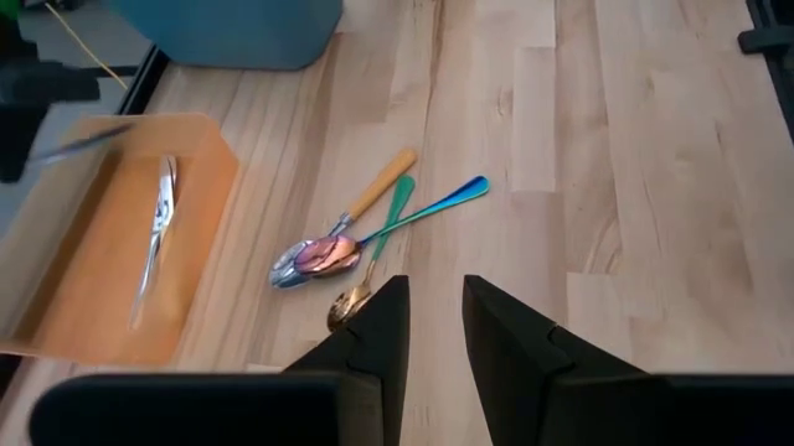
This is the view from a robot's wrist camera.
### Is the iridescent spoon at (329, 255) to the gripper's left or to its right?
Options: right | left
left

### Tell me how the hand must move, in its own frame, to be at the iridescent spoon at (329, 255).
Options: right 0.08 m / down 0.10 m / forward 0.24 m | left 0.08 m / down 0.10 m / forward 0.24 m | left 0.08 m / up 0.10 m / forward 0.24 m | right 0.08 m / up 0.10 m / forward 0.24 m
left 0.08 m / down 0.10 m / forward 0.24 m

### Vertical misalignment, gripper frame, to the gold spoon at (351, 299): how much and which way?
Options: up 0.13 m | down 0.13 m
down 0.13 m

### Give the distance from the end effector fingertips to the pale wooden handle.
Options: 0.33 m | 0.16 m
0.33 m

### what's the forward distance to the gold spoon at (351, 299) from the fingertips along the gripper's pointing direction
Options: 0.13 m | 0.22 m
0.22 m

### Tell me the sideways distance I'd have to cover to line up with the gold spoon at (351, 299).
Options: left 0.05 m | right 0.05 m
left 0.05 m

